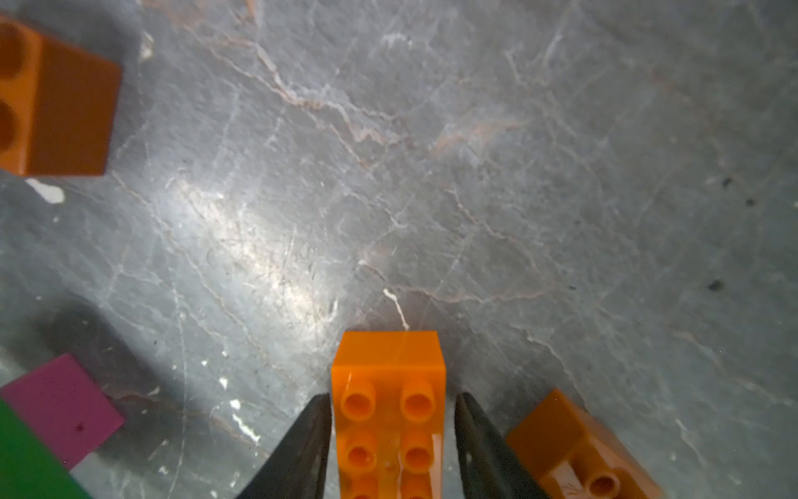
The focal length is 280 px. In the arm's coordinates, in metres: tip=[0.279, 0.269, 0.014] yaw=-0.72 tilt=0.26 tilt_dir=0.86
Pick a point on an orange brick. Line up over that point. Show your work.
Orange brick: pixel (388, 354)
Spot straight below the gripper: (393, 408)
Error right in the image ≈ -0.001 m
Error up in the image ≈ 0.024 m
Image right, in the arm's axes = (cos(yaw), sin(yaw)) = (cos(-0.72), sin(-0.72)) = (0.752, -0.659)
Image up, in the arm's axes = (-sin(yaw), cos(yaw)) = (0.659, 0.752)
Move = error right × image right + error up × image up = -0.001 × (0.752, -0.659) + 0.024 × (0.659, 0.752) = (0.015, 0.019) m
Goal = tip + move = (0.279, 0.269) + (0.015, 0.019) = (0.294, 0.288) m
Length of the move = √(0.015² + 0.019²) = 0.024 m
Lined up to begin with (within 0.02 m)? 0.024 ≥ 0.02, so no
